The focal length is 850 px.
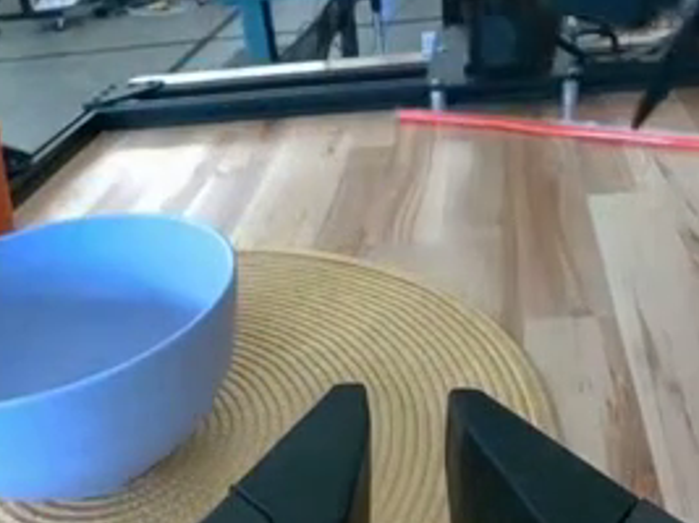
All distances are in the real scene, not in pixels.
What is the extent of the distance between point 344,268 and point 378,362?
0.343 feet

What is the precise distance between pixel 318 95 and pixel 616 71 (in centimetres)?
26.8

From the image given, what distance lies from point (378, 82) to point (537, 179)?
254mm

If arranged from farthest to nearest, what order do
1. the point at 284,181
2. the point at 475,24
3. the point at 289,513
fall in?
the point at 475,24, the point at 284,181, the point at 289,513

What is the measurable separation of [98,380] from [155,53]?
422.0 centimetres

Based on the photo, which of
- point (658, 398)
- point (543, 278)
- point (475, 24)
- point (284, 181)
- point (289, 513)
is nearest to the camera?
point (289, 513)

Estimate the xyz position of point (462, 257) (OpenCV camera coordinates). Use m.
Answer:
(0.067, -0.002, 0.503)

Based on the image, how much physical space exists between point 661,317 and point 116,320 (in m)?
0.271

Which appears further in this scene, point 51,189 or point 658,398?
point 51,189

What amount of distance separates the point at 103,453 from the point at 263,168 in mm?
407

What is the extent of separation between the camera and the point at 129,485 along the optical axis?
35.1cm

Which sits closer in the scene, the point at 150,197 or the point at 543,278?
the point at 543,278

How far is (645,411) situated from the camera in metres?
0.358

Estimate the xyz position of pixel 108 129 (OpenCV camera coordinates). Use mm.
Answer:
(-237, -130, 836)

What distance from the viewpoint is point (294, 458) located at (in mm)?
81

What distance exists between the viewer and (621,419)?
0.354 meters

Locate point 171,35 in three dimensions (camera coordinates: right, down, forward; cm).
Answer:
(-95.5, -121.3, 457.6)

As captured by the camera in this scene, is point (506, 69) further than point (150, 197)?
Yes

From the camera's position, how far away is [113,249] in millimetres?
416

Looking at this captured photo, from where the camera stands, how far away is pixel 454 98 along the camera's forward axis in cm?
75.8

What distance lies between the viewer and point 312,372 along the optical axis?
0.411m

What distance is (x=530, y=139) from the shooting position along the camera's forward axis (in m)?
0.666

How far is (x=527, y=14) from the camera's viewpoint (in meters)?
0.703
